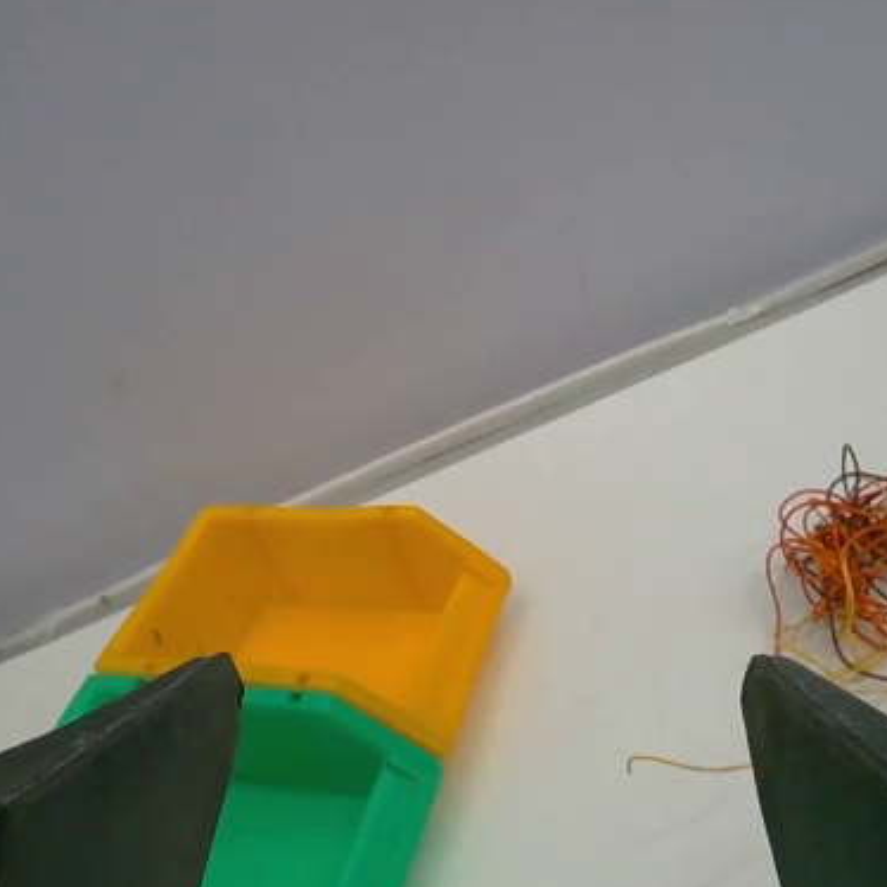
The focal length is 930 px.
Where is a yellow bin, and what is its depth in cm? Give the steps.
Location: (368, 605)
Opposite edges: (165, 567), (487, 646)
Span in the image = sqrt((487 - 165)^2 + (646 - 567)^2) = 332 px
Real span ≈ 18.4 cm
Depth = focal length * real span / span in the image = 930 * 18.4 / 332 = 51.5 cm
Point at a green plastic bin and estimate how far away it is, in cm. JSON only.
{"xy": [333, 793], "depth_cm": 46.2}
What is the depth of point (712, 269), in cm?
67.3
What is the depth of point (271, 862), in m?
0.451
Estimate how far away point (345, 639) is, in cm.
54.4
